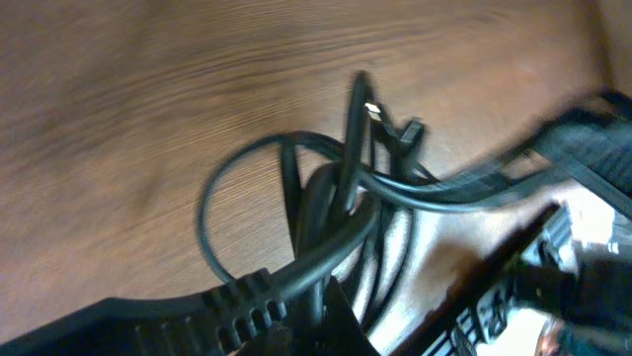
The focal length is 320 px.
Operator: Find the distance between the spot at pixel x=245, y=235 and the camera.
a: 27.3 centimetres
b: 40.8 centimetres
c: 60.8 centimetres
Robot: a: 27.3 centimetres
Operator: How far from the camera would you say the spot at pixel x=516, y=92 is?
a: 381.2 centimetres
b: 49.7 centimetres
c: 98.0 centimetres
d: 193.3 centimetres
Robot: b: 49.7 centimetres
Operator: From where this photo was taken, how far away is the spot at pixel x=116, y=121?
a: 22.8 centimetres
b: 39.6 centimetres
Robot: a: 22.8 centimetres
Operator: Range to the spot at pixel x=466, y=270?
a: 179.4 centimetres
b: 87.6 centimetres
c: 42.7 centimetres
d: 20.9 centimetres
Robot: c: 42.7 centimetres
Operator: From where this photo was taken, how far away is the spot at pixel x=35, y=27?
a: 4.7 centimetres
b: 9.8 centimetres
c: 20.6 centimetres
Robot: c: 20.6 centimetres
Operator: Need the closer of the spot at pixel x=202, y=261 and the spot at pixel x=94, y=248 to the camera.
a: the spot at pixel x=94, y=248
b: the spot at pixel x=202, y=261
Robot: a: the spot at pixel x=94, y=248
